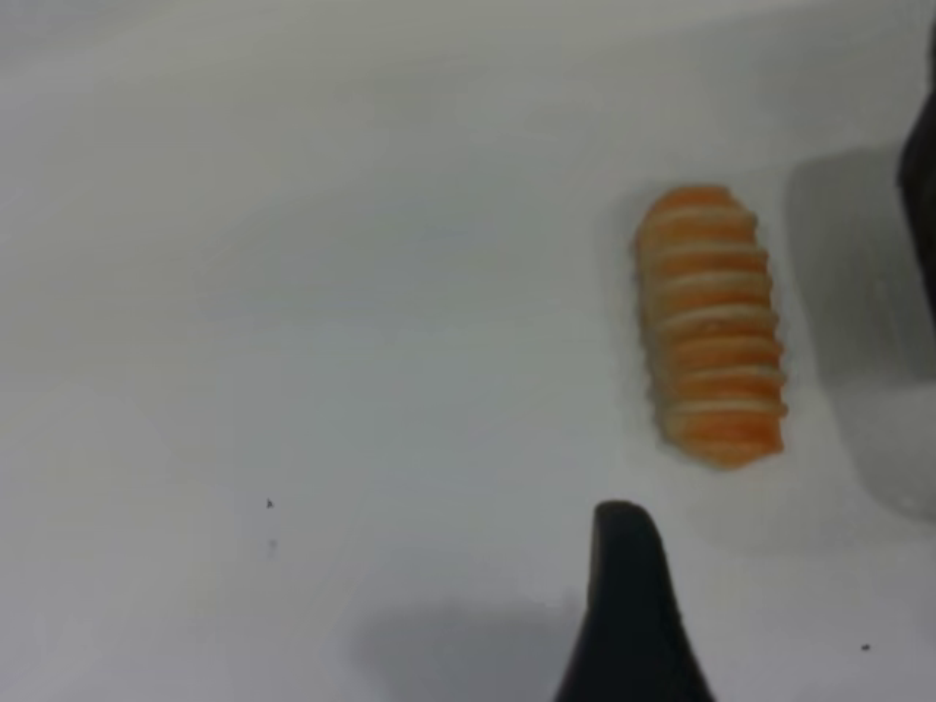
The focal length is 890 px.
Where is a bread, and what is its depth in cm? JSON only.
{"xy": [707, 313], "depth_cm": 43.7}
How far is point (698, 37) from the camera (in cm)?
53.0
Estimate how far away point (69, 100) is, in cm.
53.3
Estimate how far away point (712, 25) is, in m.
0.532
